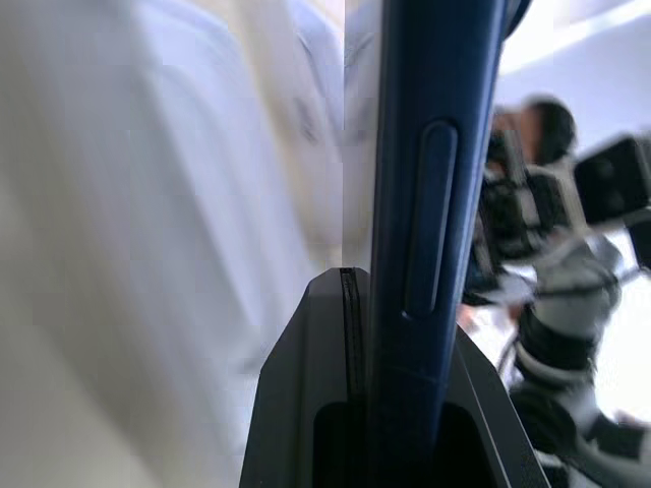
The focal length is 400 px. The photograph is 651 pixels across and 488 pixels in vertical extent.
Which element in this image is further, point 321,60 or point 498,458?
point 321,60

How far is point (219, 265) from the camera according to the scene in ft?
0.483

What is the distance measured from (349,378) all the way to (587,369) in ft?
1.196

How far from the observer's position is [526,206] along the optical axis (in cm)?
22.6

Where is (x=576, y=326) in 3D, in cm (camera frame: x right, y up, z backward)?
(20.2, -6.5, -32.1)

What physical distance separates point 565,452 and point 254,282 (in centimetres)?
34.1

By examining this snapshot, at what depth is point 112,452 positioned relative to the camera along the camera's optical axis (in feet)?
0.312

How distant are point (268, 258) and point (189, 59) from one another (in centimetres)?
8.7

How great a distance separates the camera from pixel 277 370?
0.063 m

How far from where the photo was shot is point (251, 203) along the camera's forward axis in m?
0.175

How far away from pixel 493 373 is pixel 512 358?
0.352m

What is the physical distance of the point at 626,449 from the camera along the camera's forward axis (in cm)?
32.9

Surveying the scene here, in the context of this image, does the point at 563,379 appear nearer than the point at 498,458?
No

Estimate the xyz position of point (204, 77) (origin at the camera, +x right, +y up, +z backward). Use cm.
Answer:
(-5.0, 7.0, -16.2)

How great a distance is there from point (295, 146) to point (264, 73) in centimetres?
4.3

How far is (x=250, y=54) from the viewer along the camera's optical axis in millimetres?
207

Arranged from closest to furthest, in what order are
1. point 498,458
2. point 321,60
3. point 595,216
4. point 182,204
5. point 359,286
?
point 498,458, point 359,286, point 182,204, point 595,216, point 321,60

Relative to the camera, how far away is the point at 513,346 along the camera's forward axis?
14.70 inches

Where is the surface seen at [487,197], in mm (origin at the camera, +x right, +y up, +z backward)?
(95, 29, -236)

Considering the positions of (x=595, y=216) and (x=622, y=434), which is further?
(x=622, y=434)

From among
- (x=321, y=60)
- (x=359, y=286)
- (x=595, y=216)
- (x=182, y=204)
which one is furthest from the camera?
(x=321, y=60)

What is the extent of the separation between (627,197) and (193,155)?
0.693ft

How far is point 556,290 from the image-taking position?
1.016 feet
